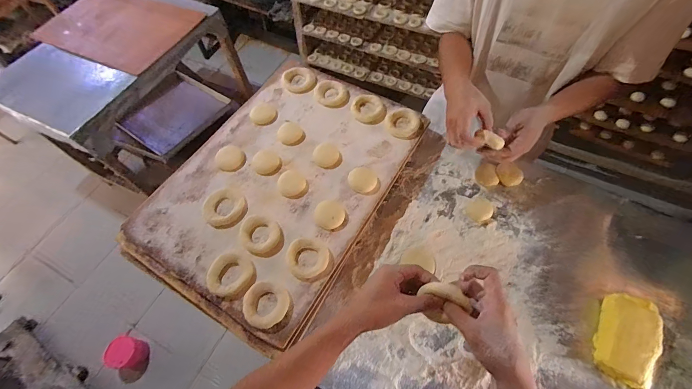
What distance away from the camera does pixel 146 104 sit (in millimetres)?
1823

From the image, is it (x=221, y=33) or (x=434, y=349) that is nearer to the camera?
(x=434, y=349)

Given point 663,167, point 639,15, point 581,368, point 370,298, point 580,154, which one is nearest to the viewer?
point 370,298

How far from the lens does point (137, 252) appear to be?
62.8 centimetres

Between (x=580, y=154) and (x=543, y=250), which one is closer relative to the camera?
(x=543, y=250)

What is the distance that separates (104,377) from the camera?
54.40 inches

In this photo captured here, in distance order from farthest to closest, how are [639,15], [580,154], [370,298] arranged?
1. [580,154]
2. [639,15]
3. [370,298]

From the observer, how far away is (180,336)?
1504 millimetres

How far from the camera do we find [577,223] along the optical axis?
0.676 m

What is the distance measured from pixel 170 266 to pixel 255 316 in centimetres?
20.7

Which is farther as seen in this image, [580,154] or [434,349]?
[580,154]

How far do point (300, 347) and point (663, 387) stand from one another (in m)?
0.597

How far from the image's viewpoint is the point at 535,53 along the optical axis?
707 mm

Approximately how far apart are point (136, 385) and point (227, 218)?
1.329m

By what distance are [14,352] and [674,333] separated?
2.363m

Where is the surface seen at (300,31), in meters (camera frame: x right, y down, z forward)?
(-0.271, -0.974, 1.879)

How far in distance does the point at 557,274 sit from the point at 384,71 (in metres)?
1.598

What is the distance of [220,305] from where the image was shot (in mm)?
555

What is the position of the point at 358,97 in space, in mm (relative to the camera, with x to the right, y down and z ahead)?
(30, -238, 770)

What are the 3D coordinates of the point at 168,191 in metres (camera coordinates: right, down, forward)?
(-0.379, -0.006, 0.668)

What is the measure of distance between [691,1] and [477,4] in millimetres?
367

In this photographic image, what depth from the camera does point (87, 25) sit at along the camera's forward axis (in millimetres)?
1375

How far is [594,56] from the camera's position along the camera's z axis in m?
0.671
